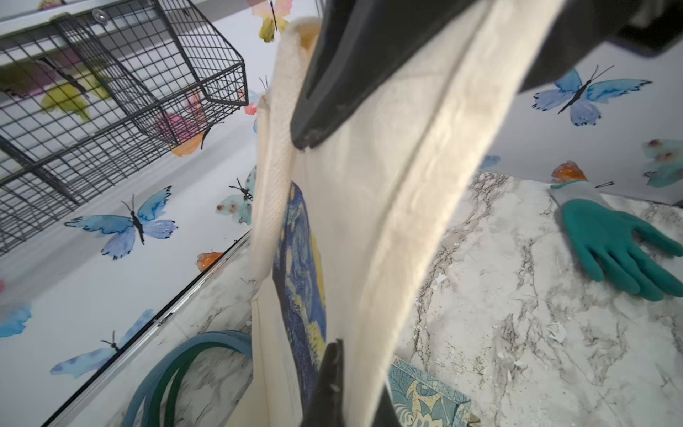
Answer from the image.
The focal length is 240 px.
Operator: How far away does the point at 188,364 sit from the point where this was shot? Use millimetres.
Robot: Around 371 millimetres.
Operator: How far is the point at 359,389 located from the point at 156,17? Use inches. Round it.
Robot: Just about 19 inches.
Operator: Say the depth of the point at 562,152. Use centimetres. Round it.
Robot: Somewhere near 49 centimetres.
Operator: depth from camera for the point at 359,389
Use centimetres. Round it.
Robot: 6 centimetres from the camera.
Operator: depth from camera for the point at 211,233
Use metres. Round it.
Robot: I'd say 0.51 metres.
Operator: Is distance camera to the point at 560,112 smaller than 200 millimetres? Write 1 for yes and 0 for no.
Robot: 0
